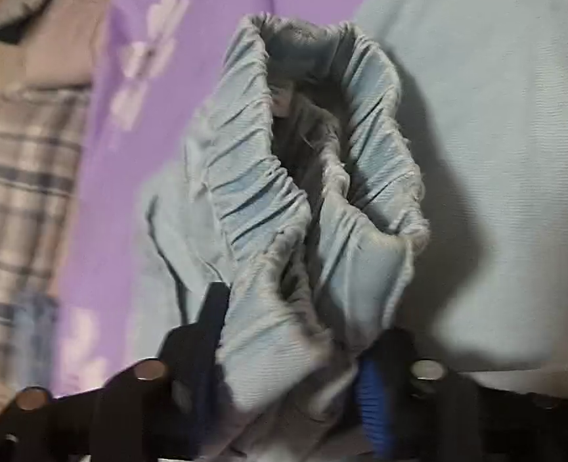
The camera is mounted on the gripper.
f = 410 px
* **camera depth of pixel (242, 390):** 3.4 inches.
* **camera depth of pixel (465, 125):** 4.5 inches.
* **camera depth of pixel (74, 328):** 18.4 inches.
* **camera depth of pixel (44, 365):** 21.2 inches.
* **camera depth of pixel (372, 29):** 5.4 inches.
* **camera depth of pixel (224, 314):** 3.9 inches.
